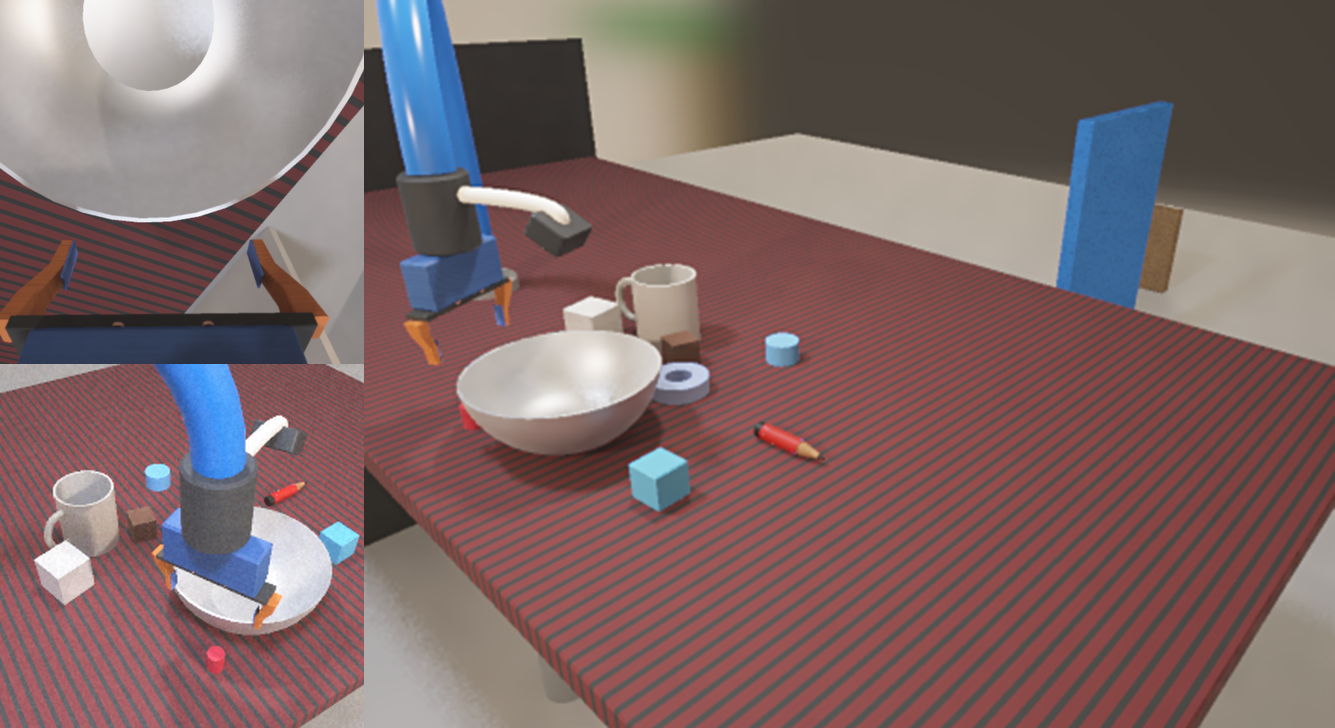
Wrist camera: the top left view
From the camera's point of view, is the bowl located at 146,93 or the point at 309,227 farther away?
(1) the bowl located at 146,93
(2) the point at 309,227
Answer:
(2)
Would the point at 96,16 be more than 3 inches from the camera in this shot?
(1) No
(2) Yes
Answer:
(2)
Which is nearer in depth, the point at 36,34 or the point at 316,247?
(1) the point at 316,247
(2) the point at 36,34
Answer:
(2)
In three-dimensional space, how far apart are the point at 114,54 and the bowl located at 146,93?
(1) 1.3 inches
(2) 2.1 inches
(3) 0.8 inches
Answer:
(1)
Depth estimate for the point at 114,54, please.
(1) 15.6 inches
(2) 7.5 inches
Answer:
(2)
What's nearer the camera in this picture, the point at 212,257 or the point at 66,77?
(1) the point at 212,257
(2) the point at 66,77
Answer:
(2)
